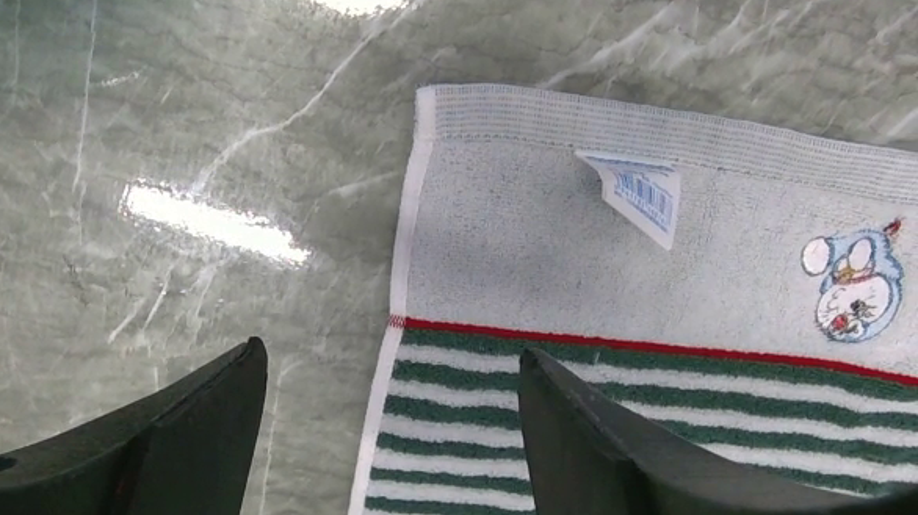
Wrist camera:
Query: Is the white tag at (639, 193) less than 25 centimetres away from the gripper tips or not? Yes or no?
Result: Yes.
